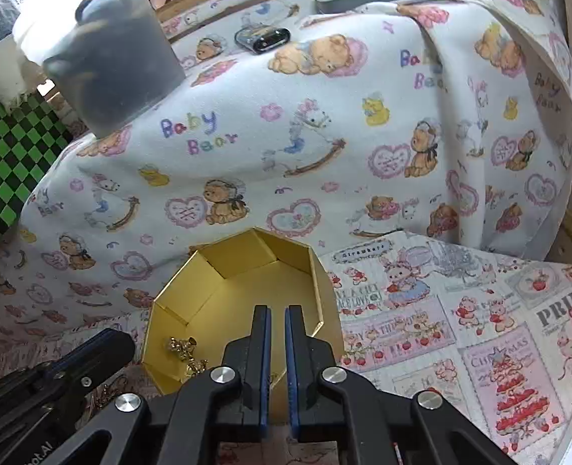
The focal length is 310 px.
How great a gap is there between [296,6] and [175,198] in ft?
0.58

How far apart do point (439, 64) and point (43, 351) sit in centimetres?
46.1

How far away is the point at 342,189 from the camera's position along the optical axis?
7.65 inches

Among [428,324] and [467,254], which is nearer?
[428,324]

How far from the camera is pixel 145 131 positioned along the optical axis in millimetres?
150

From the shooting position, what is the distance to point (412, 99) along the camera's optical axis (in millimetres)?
155

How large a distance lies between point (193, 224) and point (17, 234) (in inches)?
6.25

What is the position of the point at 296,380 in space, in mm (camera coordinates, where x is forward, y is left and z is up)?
(77, -3, -41)

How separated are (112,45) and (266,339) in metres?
0.17

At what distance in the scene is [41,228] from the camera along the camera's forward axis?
18.3cm

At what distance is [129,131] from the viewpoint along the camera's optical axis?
0.15 metres

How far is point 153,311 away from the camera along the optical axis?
7.78 inches

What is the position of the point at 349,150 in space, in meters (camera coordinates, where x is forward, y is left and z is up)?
(0.169, -0.036, 0.047)

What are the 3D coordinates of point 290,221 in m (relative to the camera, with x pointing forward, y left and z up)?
(0.212, -0.003, 0.007)

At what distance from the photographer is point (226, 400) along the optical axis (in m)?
0.07

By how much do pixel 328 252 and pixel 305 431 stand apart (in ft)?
0.56

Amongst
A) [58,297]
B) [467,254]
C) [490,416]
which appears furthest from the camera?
[58,297]

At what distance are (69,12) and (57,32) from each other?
0.58 inches

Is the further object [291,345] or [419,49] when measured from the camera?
[419,49]

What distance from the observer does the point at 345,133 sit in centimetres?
16.0

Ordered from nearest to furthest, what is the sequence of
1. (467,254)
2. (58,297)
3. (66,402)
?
1. (66,402)
2. (467,254)
3. (58,297)

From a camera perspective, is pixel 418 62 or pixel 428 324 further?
pixel 428 324

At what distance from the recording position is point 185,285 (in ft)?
0.72
